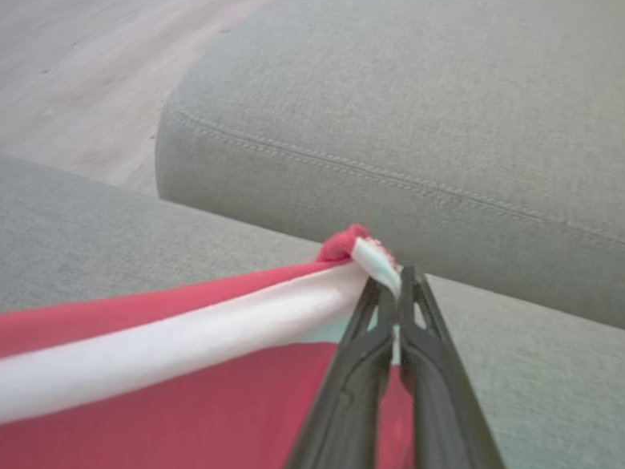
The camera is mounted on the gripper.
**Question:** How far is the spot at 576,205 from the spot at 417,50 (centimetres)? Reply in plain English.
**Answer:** Close to 20.2 cm.

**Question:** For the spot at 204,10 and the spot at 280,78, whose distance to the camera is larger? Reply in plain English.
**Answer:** The spot at 204,10 is farther.

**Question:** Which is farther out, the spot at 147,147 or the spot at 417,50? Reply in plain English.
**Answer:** It's the spot at 147,147.

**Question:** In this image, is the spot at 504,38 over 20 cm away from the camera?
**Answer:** yes

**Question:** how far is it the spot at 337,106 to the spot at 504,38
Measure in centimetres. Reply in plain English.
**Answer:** Around 19.3 cm.

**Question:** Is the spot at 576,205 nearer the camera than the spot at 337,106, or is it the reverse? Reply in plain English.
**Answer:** I'd say the spot at 576,205.

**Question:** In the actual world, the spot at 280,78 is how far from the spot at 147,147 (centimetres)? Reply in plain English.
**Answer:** 59.2 cm

